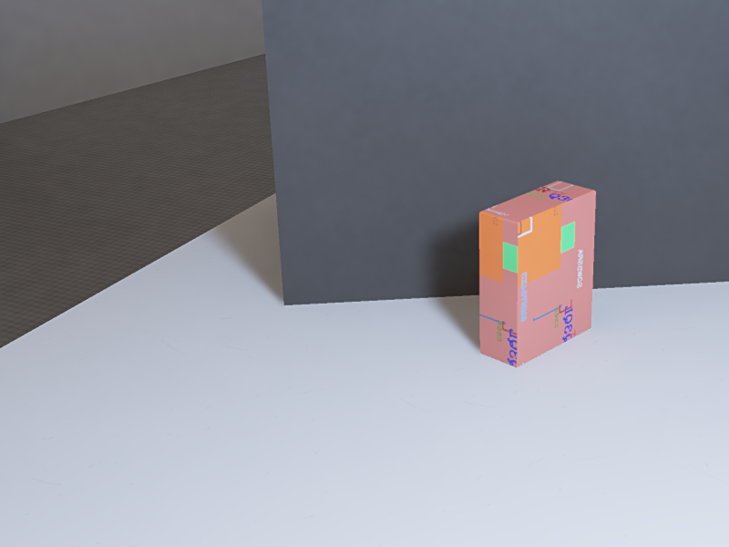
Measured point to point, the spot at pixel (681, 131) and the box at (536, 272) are 14.8 cm apart.
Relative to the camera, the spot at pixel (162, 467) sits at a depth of 62.1 cm.
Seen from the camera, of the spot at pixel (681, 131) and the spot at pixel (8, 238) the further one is the spot at pixel (8, 238).
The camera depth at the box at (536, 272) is 69.1 cm.
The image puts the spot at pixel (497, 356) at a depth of 71.1 cm.
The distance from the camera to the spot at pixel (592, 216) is 71.5 cm.
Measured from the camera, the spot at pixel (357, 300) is 79.5 cm away.
